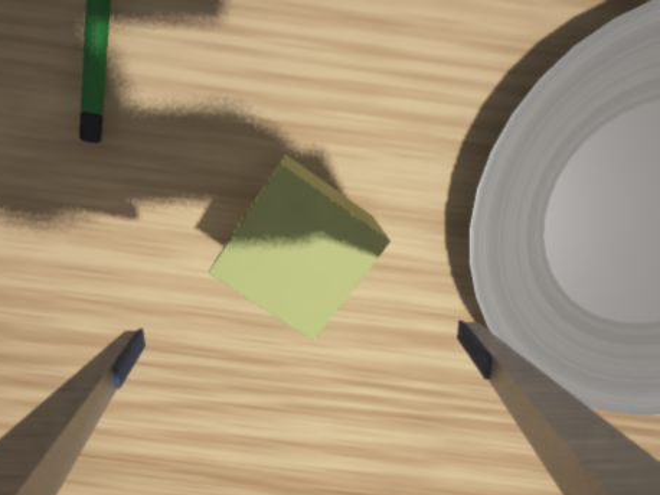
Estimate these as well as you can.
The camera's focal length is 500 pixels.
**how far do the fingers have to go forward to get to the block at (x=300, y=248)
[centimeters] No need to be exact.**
The block at (x=300, y=248) is 5 cm ahead.

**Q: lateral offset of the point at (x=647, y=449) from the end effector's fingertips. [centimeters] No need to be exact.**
Looks like 18 cm to the right.

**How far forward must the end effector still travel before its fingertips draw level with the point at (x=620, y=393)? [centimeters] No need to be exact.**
About 8 cm along the axis.

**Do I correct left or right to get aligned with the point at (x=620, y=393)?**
Going by the photo, right.

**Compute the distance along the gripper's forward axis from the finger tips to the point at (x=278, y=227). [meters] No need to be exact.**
Roughly 0.05 m.

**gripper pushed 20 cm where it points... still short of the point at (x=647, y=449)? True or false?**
false

